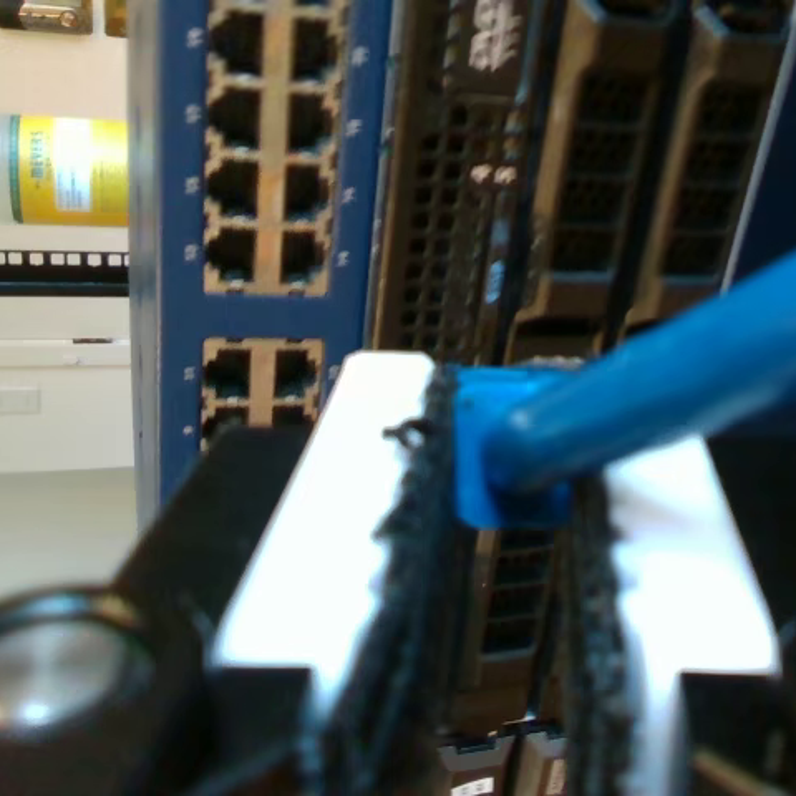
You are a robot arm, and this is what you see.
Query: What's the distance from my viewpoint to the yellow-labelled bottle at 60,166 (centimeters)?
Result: 60.2 centimeters
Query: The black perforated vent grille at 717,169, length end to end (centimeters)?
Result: 4.2 centimeters
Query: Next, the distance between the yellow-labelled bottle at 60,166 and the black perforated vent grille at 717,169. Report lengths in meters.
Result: 0.505 meters
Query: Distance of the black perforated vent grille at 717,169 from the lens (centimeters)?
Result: 22.2 centimeters
